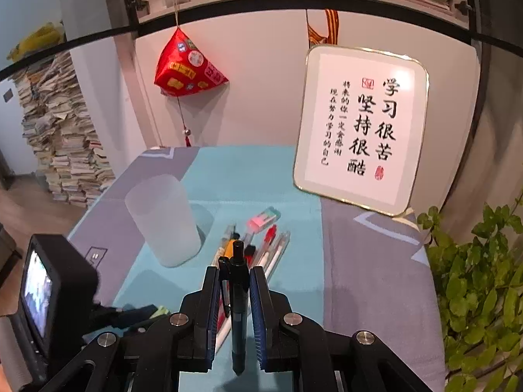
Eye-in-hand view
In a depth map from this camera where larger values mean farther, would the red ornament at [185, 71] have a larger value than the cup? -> Yes.
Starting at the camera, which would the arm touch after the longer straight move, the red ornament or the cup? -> The red ornament.
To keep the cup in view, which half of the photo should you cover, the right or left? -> Right.
